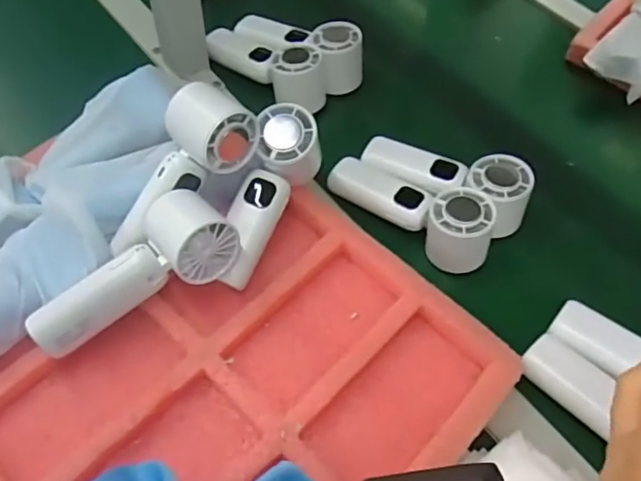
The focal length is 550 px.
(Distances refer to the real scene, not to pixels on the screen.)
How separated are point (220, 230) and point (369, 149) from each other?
0.651ft

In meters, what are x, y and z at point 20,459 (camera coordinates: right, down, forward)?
(-0.208, 0.151, 0.369)

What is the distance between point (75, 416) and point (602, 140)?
56.1 cm

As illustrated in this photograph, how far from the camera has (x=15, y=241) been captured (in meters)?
0.39

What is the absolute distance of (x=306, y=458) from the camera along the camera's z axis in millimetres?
367

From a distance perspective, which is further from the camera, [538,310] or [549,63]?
[549,63]

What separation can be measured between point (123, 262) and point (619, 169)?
49.0 centimetres

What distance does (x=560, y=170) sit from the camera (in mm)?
567

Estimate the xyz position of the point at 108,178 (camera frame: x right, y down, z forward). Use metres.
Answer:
(-0.164, -0.048, 0.418)

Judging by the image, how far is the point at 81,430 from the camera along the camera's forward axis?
37.7 cm

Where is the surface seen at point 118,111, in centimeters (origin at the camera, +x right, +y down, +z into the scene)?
(-17.4, -11.1, 46.3)

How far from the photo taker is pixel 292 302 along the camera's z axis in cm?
44.1

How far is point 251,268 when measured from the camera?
444 mm

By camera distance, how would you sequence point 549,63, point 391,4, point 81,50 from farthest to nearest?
point 81,50 → point 391,4 → point 549,63

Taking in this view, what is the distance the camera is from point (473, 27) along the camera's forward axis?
2.240 ft

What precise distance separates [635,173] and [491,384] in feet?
1.01

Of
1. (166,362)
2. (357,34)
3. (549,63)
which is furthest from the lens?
(549,63)

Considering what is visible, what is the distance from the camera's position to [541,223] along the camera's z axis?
1.732ft

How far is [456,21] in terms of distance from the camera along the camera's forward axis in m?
0.69

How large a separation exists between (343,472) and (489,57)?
0.50 metres

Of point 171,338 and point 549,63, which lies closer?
point 171,338

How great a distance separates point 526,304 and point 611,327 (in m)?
0.07
